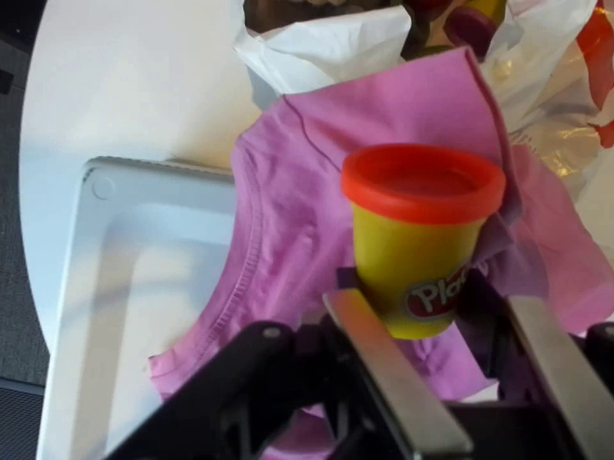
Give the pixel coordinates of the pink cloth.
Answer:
(297, 198)

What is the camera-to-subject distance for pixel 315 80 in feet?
1.025

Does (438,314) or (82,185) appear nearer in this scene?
(438,314)

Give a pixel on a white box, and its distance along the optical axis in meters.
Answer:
[169, 255], 0.306 meters

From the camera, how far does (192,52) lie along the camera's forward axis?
44.6 centimetres

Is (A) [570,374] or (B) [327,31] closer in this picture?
(A) [570,374]

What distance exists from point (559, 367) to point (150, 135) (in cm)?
42.6

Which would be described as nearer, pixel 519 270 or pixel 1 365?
pixel 519 270

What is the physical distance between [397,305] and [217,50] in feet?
1.225

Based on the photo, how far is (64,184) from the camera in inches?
18.00

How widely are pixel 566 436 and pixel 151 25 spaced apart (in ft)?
1.541

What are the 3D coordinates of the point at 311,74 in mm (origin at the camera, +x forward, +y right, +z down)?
(310, 3, -103)

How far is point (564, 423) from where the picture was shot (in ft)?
0.267

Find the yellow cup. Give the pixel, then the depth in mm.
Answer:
(412, 255), 137 mm

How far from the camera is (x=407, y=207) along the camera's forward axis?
0.130 metres

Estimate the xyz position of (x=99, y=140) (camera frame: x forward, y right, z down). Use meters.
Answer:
(0.453, -0.196, -0.085)

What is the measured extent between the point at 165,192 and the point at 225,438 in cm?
23.3

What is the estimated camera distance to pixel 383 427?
82 mm

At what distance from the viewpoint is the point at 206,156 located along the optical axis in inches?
17.82

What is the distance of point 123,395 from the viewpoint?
0.311m
